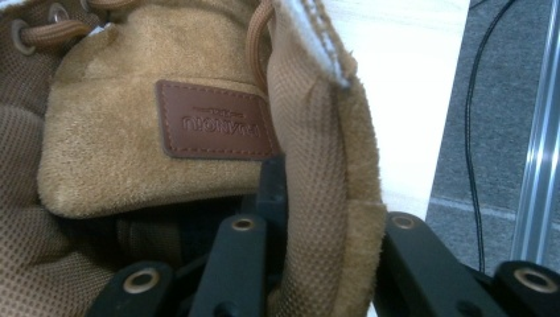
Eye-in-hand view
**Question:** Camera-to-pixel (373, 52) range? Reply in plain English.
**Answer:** The image puts pixel (373, 52) at a depth of 185 mm.

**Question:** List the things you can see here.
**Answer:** A tan shoe with brown laces and a brown label, black gripper parts, a white surface, a black cable, a metal bar and a grey floor.

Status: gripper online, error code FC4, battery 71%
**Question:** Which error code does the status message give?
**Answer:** The error code is FC4.

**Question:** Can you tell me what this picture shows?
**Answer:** A close view of a tan, fuzzy shoe with a brown label on its tongue, with black gripper parts reaching in from the bottom edge.

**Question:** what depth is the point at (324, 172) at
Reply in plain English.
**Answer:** The estimated depth of the point at (324, 172) from the camera is 61 mm.

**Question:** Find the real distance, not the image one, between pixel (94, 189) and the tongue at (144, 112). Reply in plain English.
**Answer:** Pixel (94, 189) and the tongue at (144, 112) sit about 28 mm from each other.

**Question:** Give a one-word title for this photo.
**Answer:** Shoe

